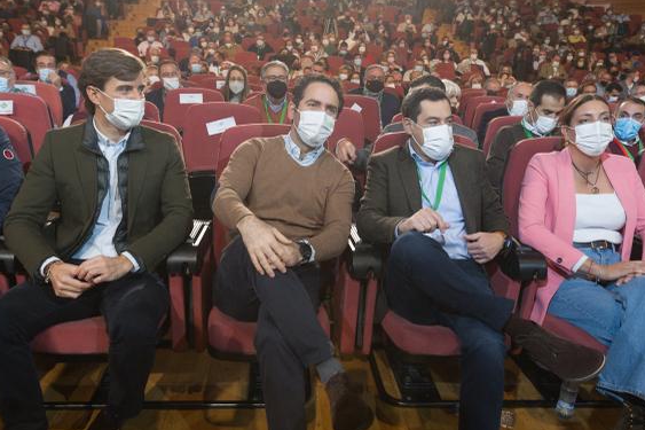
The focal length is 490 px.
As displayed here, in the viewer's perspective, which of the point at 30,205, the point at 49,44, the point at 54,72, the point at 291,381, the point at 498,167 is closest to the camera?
the point at 291,381

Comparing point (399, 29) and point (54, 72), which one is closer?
point (54, 72)

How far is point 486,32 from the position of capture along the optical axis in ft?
41.8

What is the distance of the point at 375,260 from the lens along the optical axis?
163 cm

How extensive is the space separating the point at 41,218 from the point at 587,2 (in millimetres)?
16788

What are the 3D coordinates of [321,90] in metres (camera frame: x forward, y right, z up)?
(1.95, 0.00, 0.49)

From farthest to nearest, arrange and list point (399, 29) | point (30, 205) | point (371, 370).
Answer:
point (399, 29)
point (371, 370)
point (30, 205)

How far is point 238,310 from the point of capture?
5.43 feet

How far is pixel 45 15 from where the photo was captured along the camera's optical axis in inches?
408

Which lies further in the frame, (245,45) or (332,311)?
(245,45)

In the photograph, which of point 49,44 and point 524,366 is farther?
point 49,44

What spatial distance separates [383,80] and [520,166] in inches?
118

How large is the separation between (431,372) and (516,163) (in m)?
1.02

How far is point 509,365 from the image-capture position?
7.57ft

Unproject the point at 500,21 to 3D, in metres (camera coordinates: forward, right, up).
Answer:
(13.44, 4.80, 5.23)

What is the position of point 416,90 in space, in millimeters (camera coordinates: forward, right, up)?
(2151, 408, 540)

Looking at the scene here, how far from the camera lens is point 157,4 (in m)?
14.4

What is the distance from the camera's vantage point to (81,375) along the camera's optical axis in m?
2.10

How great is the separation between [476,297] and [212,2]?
45.8 ft

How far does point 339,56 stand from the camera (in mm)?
10439

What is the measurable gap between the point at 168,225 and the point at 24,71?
6368 mm

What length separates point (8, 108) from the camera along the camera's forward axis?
302 cm

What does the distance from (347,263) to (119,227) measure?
2.85 feet
